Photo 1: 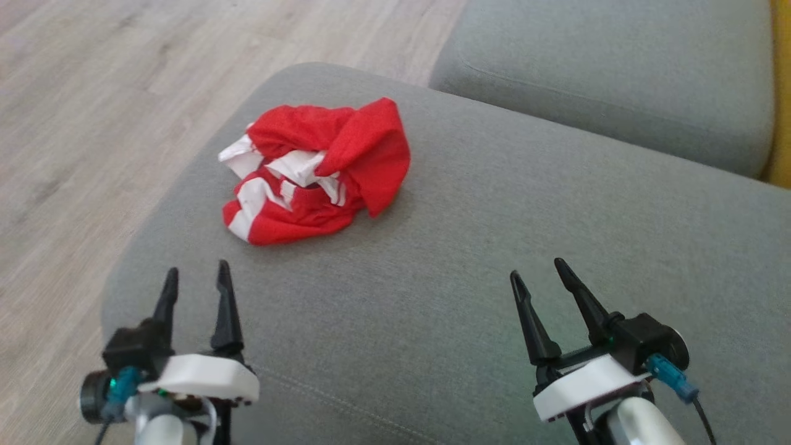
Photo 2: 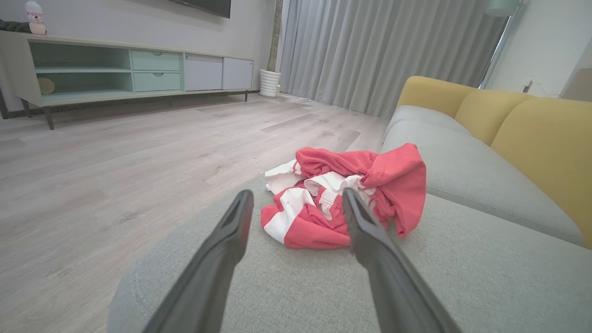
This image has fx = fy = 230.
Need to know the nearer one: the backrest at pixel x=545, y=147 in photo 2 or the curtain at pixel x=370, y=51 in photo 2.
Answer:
the backrest
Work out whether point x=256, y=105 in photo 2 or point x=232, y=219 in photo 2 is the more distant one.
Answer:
point x=256, y=105 in photo 2
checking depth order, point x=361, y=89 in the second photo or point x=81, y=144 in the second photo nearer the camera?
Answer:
point x=81, y=144 in the second photo
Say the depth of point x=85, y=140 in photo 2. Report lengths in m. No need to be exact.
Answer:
around 1.2 meters
